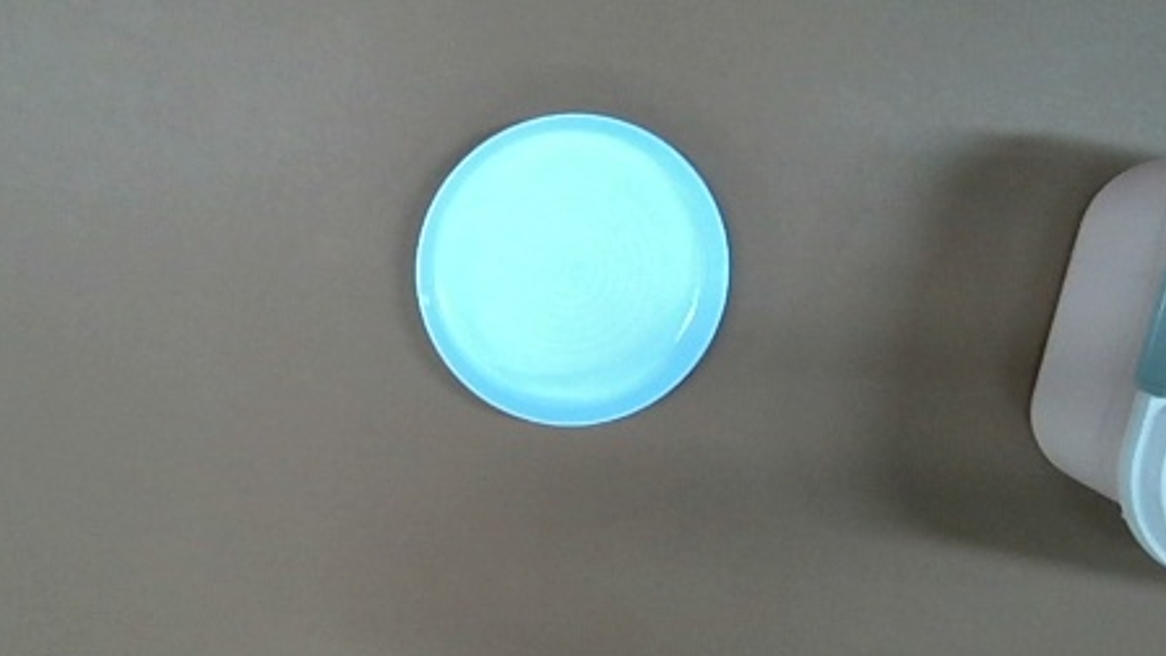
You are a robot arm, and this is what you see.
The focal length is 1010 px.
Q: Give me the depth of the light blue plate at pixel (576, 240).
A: The depth is 61.0 cm.
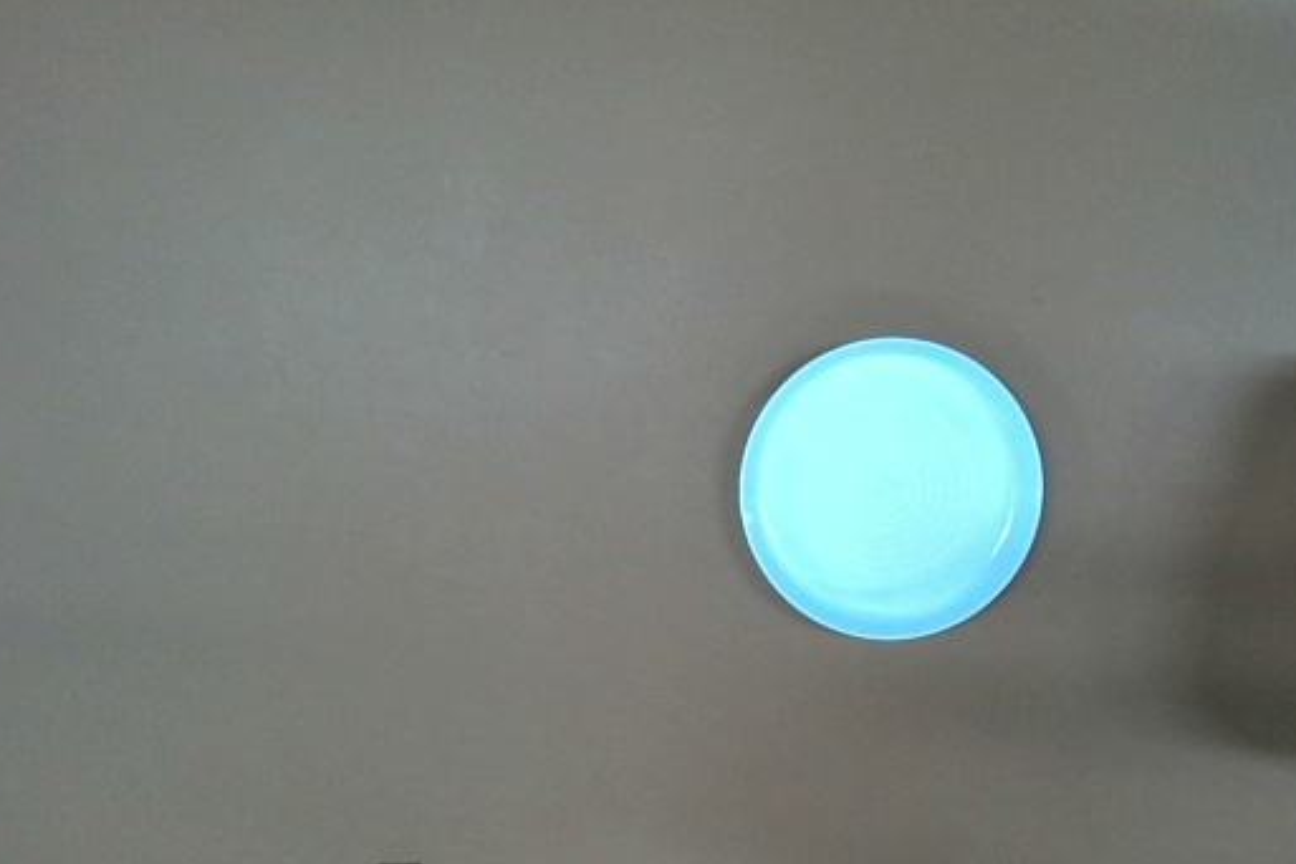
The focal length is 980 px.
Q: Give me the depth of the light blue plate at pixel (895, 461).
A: The depth is 61.1 cm.
